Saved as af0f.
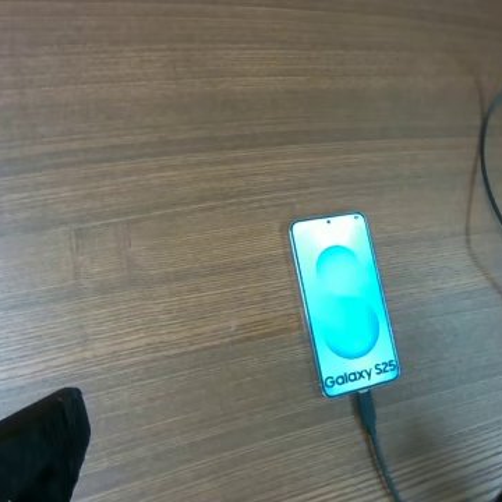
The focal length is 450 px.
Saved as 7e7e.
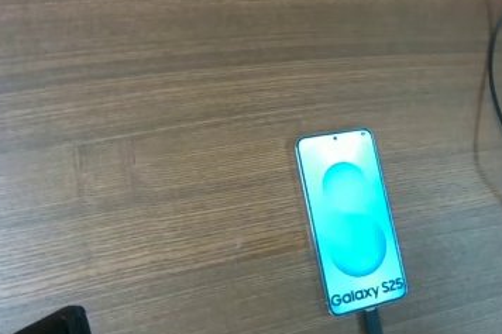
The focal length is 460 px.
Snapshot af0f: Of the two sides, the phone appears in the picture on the right.
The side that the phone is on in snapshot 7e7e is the right.
